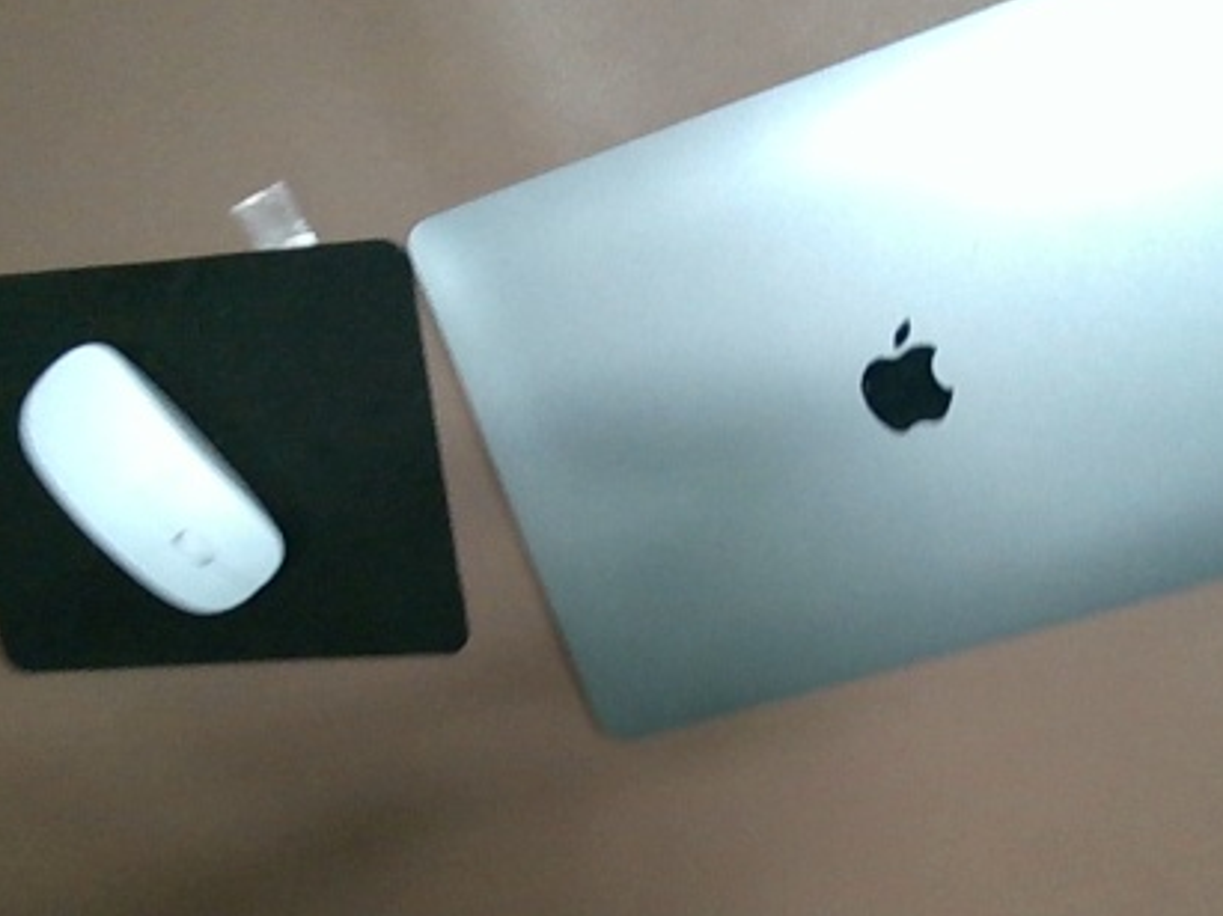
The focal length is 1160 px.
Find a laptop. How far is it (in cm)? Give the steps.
Pixel: (947, 346)
Edges: (839, 66), (1047, 624)
Size in pixels = sqrt((1047 - 839)^2 + (624 - 66)^2) = 596 px
Actual size: about 21.0 cm
Distance from the camera = focal length * actual size / size in pixels = 1160 * 21.0 / 596 = 40.9 cm
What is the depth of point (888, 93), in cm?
37.9
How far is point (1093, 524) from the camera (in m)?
0.418
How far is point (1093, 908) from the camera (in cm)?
47.2
